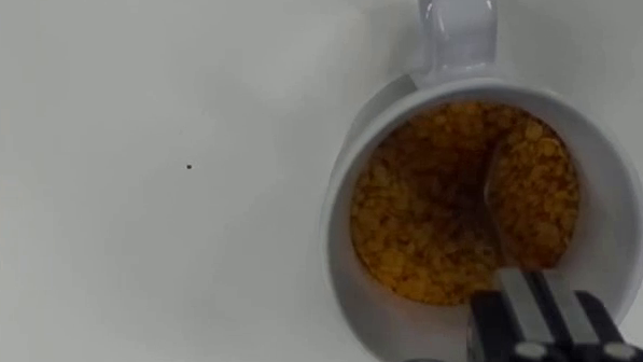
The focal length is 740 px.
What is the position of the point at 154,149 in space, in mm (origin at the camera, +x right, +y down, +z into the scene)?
(-64, -12, 297)

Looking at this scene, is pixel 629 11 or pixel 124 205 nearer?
pixel 629 11

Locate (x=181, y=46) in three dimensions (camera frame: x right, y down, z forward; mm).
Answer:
(-52, -50, 288)

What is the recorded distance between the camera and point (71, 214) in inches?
11.96

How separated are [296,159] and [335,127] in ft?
0.066

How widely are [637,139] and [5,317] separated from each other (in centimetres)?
26.7

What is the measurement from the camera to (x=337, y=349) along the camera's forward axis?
309 mm

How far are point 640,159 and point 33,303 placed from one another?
25.3cm

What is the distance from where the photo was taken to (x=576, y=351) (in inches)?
4.87

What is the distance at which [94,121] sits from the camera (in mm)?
296

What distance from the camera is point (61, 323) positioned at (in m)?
0.313

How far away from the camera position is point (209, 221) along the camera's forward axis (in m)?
0.301

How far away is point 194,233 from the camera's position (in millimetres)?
302

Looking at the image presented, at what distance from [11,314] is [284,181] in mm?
127

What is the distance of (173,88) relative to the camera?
0.292m

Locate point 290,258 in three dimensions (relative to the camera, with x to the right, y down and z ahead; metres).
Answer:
(-0.012, 0.032, 0.302)

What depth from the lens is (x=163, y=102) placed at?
0.961 feet

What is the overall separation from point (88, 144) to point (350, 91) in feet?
0.341

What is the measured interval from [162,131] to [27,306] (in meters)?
0.094
